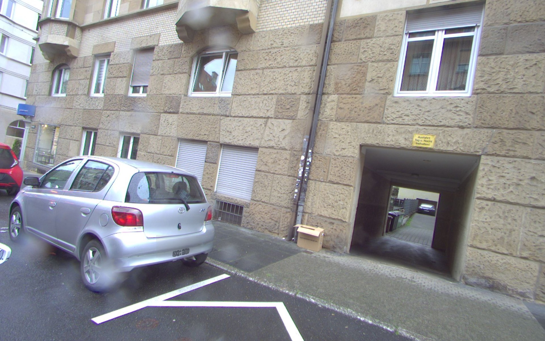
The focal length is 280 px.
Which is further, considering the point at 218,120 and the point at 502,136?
the point at 218,120

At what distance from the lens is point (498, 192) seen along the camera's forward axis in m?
4.89

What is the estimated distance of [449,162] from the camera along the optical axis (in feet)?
21.8

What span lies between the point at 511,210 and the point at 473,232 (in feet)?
2.17

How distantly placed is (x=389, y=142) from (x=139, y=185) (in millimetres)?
4806

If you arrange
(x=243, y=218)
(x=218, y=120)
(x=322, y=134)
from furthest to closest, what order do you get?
1. (x=218, y=120)
2. (x=243, y=218)
3. (x=322, y=134)

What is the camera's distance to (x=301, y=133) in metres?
6.94

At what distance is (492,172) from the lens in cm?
499

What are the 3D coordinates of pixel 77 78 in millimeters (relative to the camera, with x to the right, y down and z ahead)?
(-9125, -4492, 13060)

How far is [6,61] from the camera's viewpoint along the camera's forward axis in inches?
1019

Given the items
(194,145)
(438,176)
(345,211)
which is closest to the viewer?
(345,211)

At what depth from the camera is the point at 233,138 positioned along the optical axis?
7983 millimetres

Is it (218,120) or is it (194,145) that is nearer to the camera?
(218,120)

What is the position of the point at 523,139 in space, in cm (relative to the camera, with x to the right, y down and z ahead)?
(428, -64, 480)

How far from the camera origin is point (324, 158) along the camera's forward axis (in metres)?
6.56

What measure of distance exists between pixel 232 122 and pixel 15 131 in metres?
34.8

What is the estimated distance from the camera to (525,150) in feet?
15.6

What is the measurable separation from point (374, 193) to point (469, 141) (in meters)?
6.16

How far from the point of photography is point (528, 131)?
188 inches

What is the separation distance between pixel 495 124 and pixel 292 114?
4124mm

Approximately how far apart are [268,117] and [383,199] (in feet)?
26.5

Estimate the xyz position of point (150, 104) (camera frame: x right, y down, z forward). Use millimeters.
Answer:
(-4436, -2553, 10087)

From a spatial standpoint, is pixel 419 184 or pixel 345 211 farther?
pixel 419 184
